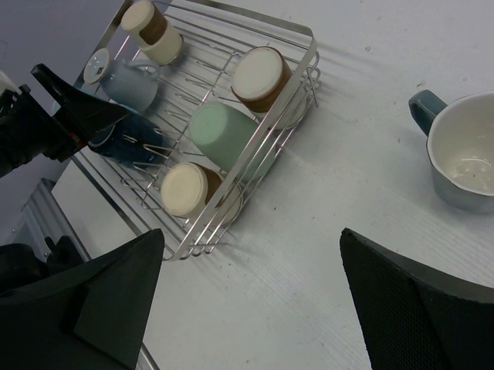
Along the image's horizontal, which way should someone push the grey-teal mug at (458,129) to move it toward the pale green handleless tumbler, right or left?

left

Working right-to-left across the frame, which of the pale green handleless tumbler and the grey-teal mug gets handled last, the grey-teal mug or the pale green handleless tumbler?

the pale green handleless tumbler

